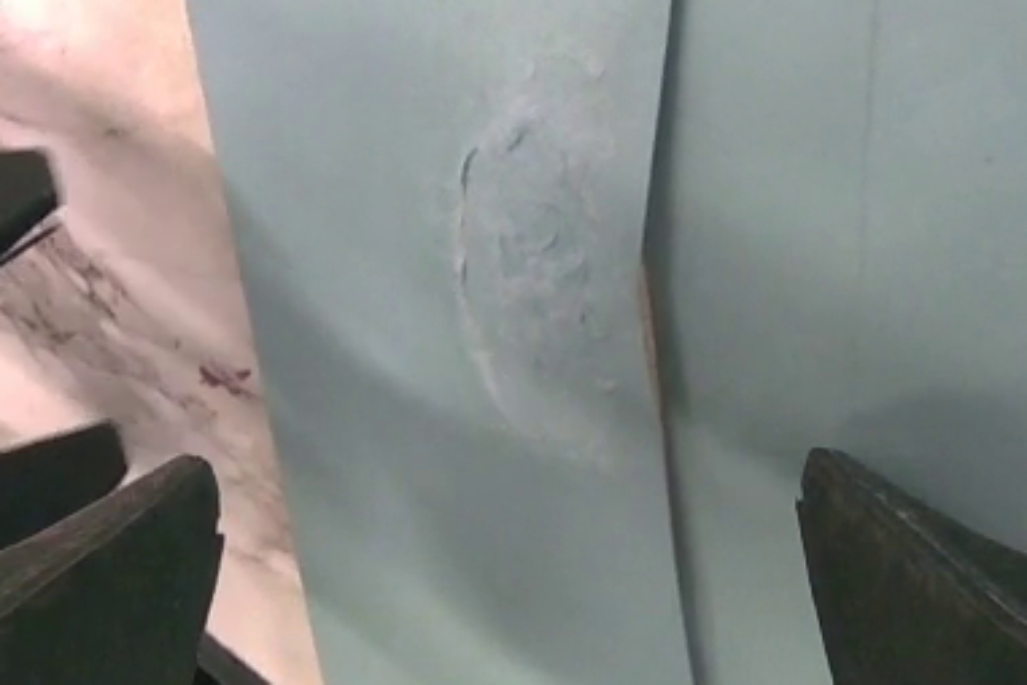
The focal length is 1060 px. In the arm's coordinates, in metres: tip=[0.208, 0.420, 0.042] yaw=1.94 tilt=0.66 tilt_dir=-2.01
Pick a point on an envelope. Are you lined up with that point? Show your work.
Envelope: at (464, 12)
Spot straight below the gripper: (587, 408)
Gap right in the image ≈ -0.018 m
Gap up in the image ≈ 0.061 m
Image right, in the arm's axes = (cos(yaw), sin(yaw)) = (cos(1.94), sin(1.94)) = (-0.361, 0.933)
Image up, in the arm's axes = (-sin(yaw), cos(yaw)) = (-0.933, -0.361)
Move = gap right · image right + gap up · image up = -0.018 · (-0.361, 0.933) + 0.061 · (-0.933, -0.361) = (-0.050, -0.039) m
Target = tip + move = (0.208, 0.420) + (-0.050, -0.039) = (0.158, 0.381) m
Length of the move = √((-0.050)² + (-0.039)²) = 0.063 m
Lined up (within 0.02 m)? 0.063 ≥ 0.02, so no
